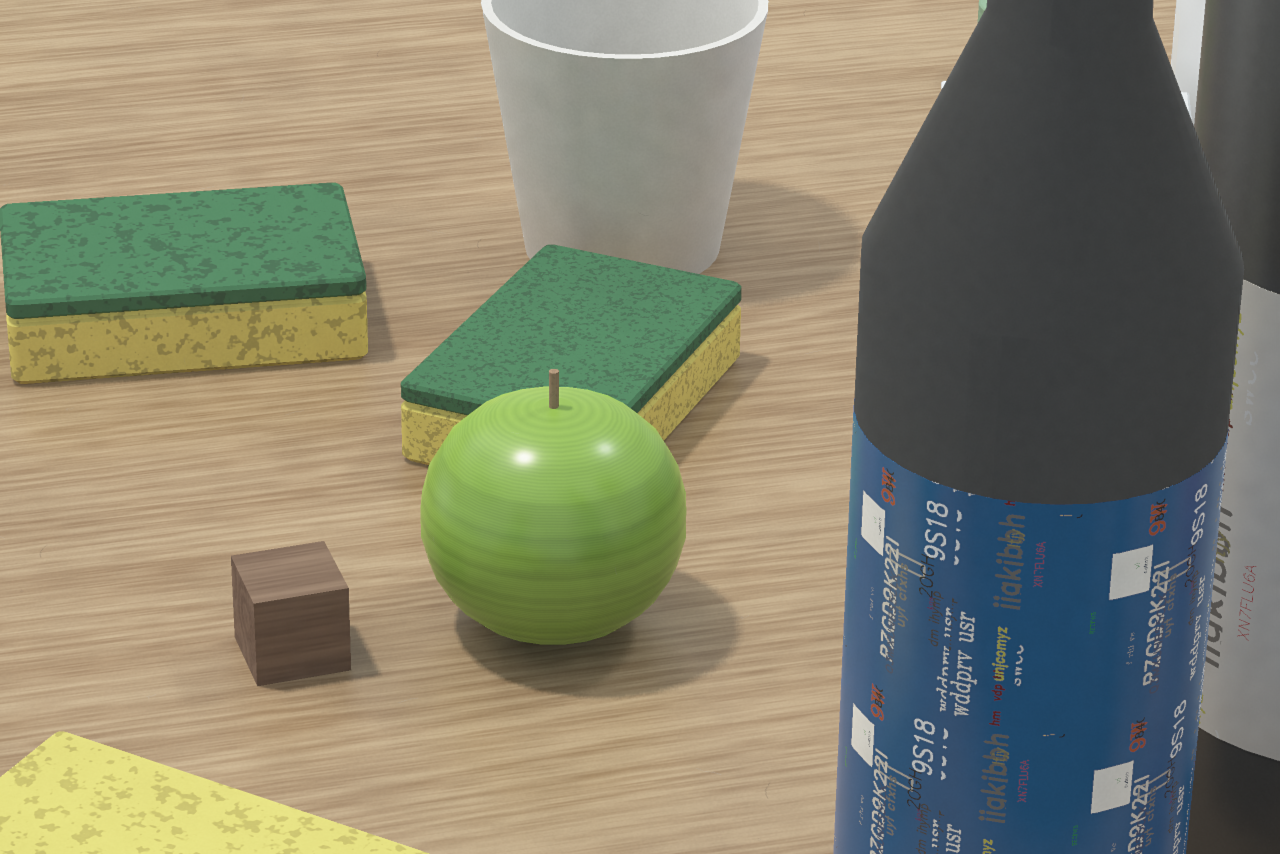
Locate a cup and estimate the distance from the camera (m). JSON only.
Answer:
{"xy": [625, 120], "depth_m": 1.098}

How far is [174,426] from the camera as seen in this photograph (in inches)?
41.60

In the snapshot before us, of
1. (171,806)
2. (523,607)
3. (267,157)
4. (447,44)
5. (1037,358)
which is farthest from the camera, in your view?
(447,44)

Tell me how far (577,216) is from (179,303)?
128 millimetres

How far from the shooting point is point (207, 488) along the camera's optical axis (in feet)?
3.365

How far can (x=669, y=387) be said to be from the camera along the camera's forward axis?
3.425 feet

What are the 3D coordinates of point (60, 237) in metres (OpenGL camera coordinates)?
(-0.172, 0.056, -1.100)

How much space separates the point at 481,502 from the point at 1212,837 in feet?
0.651

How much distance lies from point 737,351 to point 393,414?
0.105 m

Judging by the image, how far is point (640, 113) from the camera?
1.097m

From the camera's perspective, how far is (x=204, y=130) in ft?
4.054

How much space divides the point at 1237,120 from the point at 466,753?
0.256 m

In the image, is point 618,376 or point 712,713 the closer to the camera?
point 712,713

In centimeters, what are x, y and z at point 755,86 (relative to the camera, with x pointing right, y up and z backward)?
(4.0, 11.7, -127.3)

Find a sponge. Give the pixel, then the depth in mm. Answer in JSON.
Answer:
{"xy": [182, 282], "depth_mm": 1075}

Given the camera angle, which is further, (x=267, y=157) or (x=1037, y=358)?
(x=267, y=157)

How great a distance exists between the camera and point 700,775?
905mm

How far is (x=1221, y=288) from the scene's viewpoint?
720 mm

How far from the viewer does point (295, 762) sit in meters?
0.908
